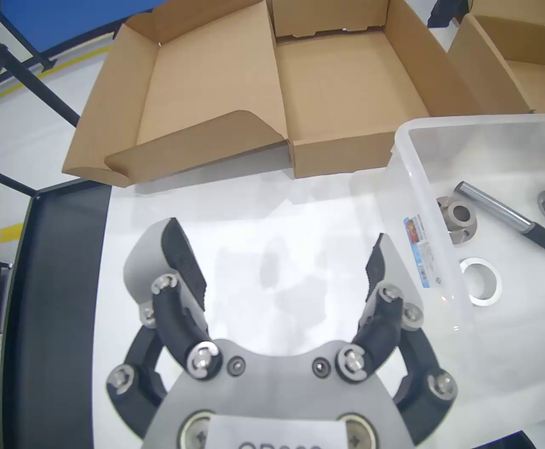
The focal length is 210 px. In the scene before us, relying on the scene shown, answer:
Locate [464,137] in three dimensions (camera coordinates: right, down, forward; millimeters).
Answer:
(182, -84, 181)

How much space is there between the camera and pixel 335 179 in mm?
264

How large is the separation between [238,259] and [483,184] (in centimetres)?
31.6

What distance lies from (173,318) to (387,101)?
0.368 metres

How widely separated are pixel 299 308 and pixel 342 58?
0.394 meters

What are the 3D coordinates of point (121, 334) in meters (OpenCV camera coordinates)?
(-0.183, 0.132, 0.234)

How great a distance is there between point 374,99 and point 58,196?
0.548m

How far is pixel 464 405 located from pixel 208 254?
31.2 centimetres

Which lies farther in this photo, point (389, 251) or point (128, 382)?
point (389, 251)

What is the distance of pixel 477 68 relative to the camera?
0.831 feet

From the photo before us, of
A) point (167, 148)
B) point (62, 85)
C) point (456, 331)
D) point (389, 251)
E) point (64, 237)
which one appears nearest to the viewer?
point (389, 251)

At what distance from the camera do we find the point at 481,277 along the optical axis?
20.7 cm

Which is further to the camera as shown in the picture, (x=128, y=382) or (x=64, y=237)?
(x=64, y=237)

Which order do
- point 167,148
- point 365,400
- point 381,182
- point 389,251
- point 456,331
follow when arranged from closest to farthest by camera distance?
point 365,400
point 389,251
point 456,331
point 167,148
point 381,182

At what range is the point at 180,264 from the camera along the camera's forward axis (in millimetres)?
95

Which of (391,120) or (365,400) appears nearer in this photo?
(365,400)

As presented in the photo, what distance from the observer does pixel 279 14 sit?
0.329 m

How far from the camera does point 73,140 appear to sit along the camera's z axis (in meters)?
0.227

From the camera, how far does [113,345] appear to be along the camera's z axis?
9.09 inches

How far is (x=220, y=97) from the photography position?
10.13 inches

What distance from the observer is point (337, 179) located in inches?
10.39

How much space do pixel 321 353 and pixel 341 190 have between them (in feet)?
0.737

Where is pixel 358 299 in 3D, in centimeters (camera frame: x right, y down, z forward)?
(9.1, 8.1, 21.7)
